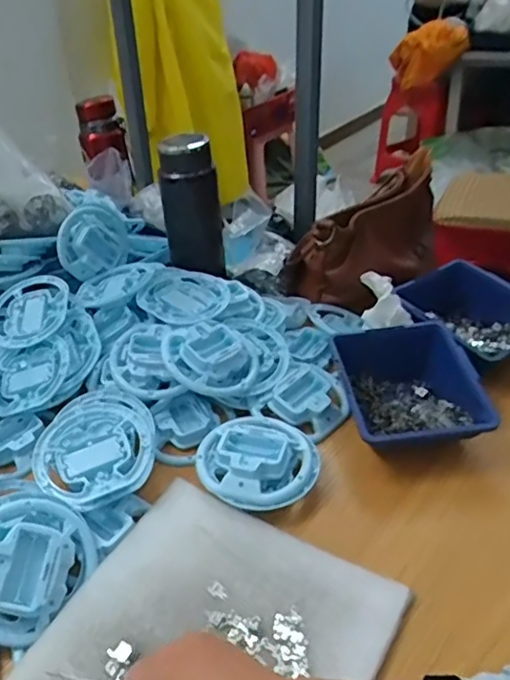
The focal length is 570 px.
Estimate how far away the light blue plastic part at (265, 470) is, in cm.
52.7
